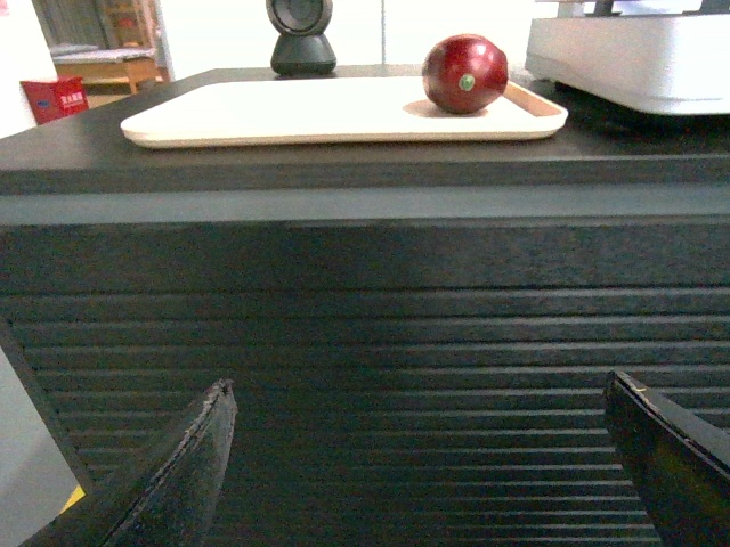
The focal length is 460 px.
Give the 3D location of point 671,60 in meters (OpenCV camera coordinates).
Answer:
(0.177, -0.132, 0.270)

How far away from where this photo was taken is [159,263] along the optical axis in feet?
1.03

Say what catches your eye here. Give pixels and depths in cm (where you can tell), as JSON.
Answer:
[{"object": "beige tray", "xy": [286, 114]}, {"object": "white scale", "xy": [639, 58]}, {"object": "dark red mango", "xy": [464, 74], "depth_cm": 33.9}]

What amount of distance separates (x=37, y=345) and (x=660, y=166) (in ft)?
1.50

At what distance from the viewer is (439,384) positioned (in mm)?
346

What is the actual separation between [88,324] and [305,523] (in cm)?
27.4

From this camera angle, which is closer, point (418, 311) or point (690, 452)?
point (690, 452)

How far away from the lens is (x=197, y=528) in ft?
0.28

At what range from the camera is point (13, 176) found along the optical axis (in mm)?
283

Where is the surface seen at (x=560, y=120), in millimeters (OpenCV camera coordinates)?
(120, -105, 294)

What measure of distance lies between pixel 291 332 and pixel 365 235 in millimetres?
92

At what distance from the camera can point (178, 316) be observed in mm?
329

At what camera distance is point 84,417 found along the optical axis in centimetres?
38.9

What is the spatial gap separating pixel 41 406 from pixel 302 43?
1.824 feet

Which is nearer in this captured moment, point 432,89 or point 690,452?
point 690,452

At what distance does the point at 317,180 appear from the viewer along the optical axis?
0.927ft

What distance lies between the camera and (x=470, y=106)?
0.36 meters

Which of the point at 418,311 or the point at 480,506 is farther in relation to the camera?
the point at 480,506
